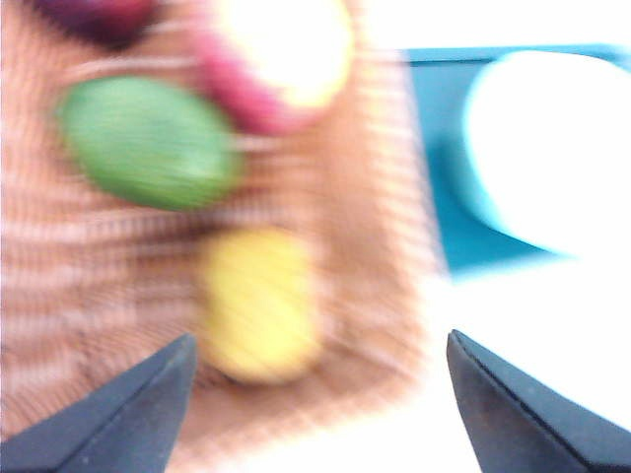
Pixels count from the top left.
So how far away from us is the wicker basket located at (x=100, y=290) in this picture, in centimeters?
approx. 22.7 cm
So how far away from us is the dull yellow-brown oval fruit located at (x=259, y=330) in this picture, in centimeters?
approx. 19.9 cm
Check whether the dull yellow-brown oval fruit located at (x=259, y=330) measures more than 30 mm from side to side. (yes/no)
yes
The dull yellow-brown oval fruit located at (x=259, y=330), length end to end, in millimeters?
approx. 75 mm
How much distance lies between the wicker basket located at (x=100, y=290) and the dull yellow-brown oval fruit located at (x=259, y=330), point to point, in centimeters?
approx. 9.0 cm
